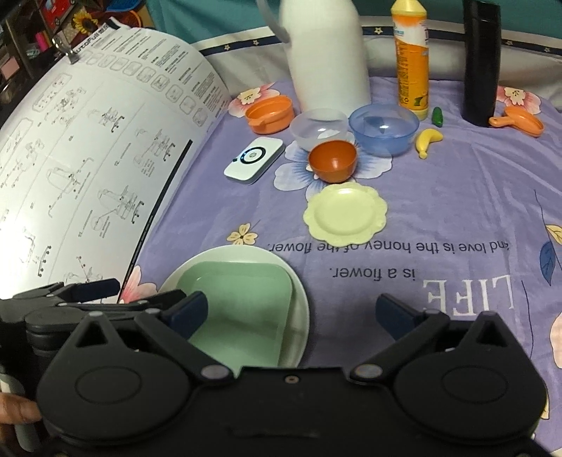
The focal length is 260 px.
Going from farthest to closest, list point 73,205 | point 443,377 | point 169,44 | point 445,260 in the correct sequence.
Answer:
point 169,44 → point 73,205 → point 445,260 → point 443,377

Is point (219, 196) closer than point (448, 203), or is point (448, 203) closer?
point (448, 203)

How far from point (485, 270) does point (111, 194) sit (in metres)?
0.53

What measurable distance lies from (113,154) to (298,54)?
1.156ft

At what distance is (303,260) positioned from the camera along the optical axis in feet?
0.91

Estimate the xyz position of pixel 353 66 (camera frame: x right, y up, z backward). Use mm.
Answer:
(103, 272, -359)

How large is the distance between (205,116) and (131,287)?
15.40 inches

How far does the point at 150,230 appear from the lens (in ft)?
1.35

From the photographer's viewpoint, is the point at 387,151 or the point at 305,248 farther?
the point at 387,151

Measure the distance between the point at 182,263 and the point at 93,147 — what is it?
0.27m

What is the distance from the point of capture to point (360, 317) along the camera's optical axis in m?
0.23

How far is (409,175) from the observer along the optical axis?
314 millimetres

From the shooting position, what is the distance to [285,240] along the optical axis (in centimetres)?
30.0

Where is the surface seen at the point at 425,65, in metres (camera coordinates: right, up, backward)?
(0.205, 0.255, -0.299)

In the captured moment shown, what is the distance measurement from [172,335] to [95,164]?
421 millimetres

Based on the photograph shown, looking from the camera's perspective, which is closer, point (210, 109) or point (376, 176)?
point (376, 176)

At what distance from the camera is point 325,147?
340 millimetres

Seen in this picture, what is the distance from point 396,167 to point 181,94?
17.57 inches

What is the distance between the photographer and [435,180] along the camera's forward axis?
0.30 m

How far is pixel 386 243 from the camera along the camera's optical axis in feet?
0.86

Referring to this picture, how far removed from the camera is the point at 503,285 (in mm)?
193

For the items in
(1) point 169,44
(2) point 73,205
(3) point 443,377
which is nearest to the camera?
(3) point 443,377

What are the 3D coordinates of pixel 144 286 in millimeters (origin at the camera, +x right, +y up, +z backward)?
(-205, -76, -318)
